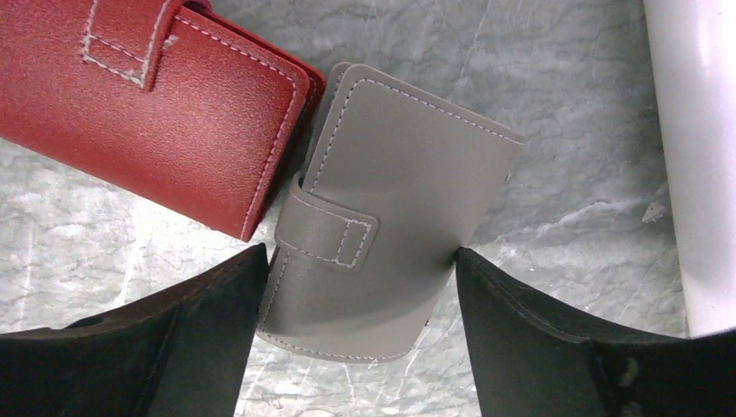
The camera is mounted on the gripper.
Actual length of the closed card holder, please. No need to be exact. 0.10 meters
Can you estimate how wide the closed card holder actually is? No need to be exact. 0.07 meters
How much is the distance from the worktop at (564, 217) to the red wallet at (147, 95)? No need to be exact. 0.16 meters
